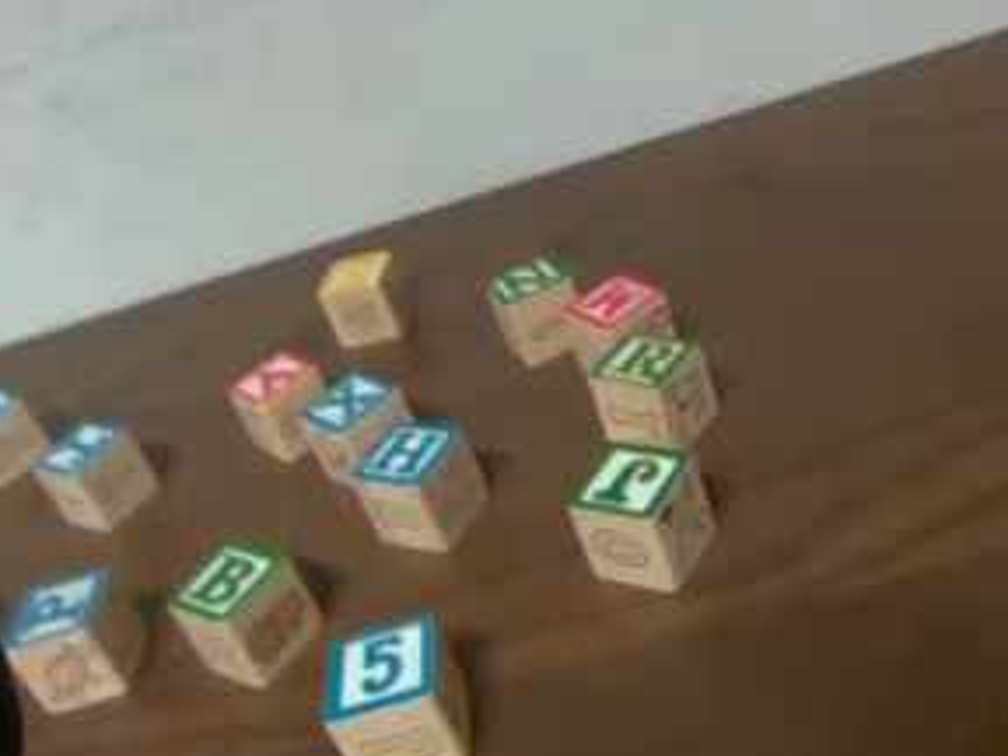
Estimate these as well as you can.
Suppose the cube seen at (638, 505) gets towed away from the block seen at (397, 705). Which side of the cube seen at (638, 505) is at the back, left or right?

left

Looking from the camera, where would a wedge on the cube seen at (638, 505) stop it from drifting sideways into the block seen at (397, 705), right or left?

left

